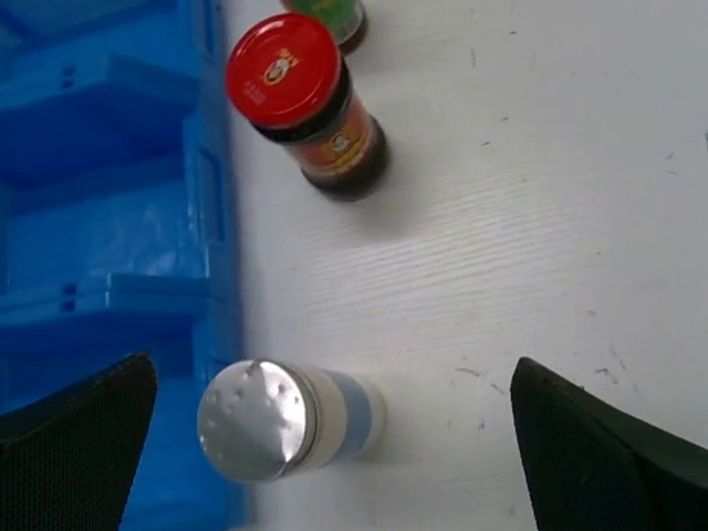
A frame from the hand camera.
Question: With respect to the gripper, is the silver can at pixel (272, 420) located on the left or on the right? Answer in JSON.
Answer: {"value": "left"}

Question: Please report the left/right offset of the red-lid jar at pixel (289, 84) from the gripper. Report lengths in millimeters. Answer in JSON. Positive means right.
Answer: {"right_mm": -31}

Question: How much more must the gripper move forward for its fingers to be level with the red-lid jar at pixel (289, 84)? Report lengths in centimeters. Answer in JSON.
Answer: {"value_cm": 21.1}

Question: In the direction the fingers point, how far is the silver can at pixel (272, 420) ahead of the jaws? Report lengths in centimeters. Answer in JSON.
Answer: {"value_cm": 5.1}

